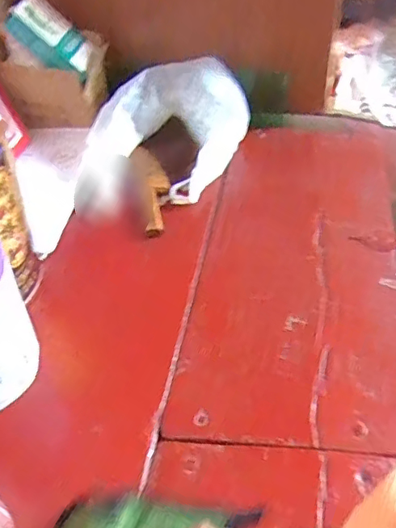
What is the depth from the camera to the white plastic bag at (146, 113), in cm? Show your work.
Opposite edges: (87, 136), (245, 136)
Real span parallel to the image plane ≈ 26.1 cm
Span in the image = 245 − 87 = 158 px
Focal length ≈ 540 px
Distance = focal length × real span ÷ span in the image = 540 × 26.1 ÷ 158 = 89.2 cm
